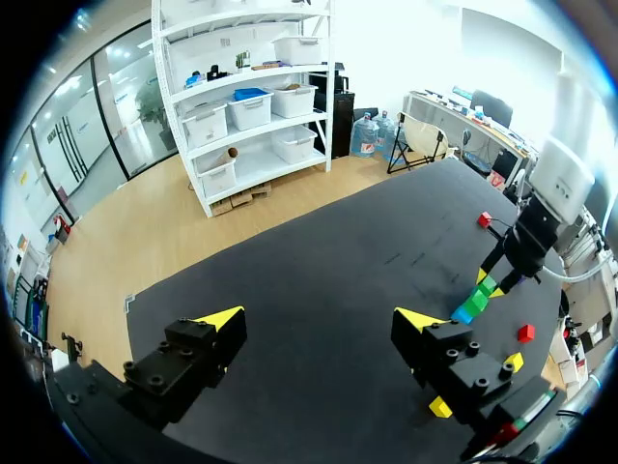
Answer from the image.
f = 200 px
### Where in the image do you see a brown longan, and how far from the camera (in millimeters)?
Can't see any brown longan.

### Guess how far the surface at <369, 235> is from the lens. Give it in millimeters.
399

### Where in the image do you see the matte dark bench, and how far from the camera (in millimeters)?
<320, 251>, 372 mm

### Guess how far the surface at <472, 275> is from the lens. Give it in millimeters.
334

